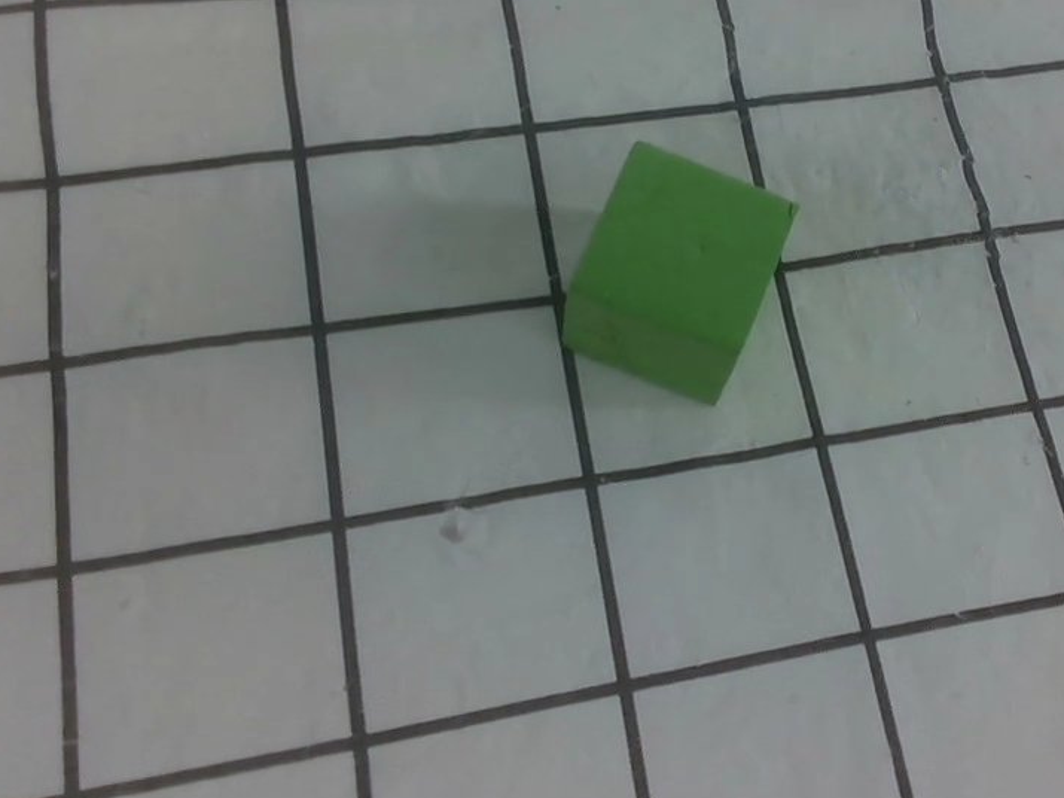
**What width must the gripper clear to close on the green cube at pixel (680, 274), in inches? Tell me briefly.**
To fit around the green cube at pixel (680, 274), the fingers should spread 1.4 in.

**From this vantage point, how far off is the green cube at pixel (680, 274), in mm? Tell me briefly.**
Measured from the camera, the green cube at pixel (680, 274) is 251 mm away.

